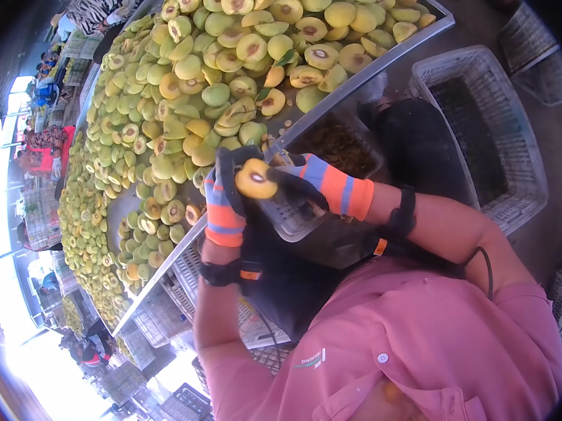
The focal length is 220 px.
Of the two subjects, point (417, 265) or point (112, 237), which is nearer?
point (417, 265)

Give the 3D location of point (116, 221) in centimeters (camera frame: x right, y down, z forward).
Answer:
(-72.3, 3.5, 75.0)

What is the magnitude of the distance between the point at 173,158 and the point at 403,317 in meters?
0.543

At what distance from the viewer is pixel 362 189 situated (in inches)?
10.59

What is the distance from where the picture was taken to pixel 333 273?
1.379 ft

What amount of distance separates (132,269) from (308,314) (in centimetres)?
64.0

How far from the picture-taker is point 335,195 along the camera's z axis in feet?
0.907

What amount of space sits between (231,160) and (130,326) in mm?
2475

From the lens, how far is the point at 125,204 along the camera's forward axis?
686 mm

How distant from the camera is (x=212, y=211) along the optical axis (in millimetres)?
288

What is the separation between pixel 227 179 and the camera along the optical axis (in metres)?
0.278

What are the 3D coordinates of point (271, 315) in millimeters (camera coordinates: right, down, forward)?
(-21, 216, 406)

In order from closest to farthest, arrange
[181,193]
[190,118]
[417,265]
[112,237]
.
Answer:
[417,265] → [190,118] → [181,193] → [112,237]

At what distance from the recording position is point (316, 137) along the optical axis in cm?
72.1

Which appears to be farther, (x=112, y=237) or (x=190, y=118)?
(x=112, y=237)

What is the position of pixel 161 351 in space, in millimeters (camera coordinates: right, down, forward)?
(-1339, 1547, 1750)

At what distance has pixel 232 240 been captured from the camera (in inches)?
12.28

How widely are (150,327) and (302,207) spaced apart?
5.255 ft

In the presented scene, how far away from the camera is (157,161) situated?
1.474 ft

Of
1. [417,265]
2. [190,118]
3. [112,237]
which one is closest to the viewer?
[417,265]

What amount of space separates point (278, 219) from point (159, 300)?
1040mm

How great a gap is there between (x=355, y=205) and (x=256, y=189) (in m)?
0.138
